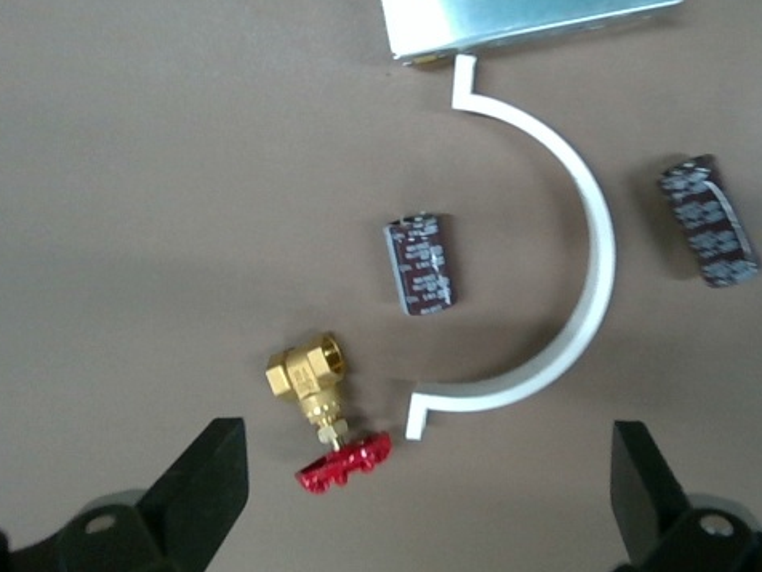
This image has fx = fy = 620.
Query: Looking through the wrist camera, on which side of the gripper would you find the valve: right or left?
A. right
B. left
Result: B
Query: With pixel rows counted downward from the top edge, which has the larger row number, the valve or the capacitor?
A. the valve
B. the capacitor
Result: A
Query: If a tool sits on the right side of the valve in the camera's view and pushes it sideways, will the valve move away from the gripper?
A. yes
B. no
Result: A
